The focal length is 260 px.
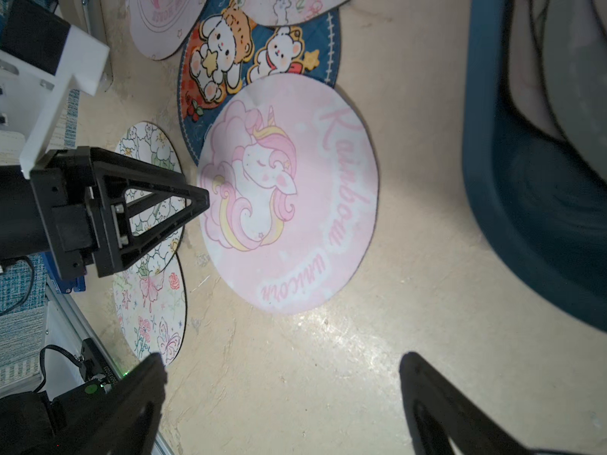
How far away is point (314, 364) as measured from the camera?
20.6cm

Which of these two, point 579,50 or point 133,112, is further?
point 133,112

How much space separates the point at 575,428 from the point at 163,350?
1.167 ft

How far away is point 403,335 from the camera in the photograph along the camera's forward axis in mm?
173

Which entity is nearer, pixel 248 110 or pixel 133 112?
pixel 248 110

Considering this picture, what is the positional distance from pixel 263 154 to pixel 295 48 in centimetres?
7.8

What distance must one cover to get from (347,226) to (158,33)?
298mm

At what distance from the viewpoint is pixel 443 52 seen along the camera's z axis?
0.503ft

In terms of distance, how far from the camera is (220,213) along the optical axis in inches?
9.72

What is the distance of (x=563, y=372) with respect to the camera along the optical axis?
138 millimetres

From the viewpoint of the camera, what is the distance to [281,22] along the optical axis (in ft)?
0.648

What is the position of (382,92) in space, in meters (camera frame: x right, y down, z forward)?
(0.050, -0.082, 0.170)

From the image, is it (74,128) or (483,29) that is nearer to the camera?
(483,29)

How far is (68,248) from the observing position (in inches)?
5.73

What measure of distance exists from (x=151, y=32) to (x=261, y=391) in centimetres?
38.3

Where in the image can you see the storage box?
(514, 205)

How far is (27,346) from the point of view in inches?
21.45

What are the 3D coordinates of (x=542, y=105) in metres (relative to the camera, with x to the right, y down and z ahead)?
(0.109, -0.052, 0.126)
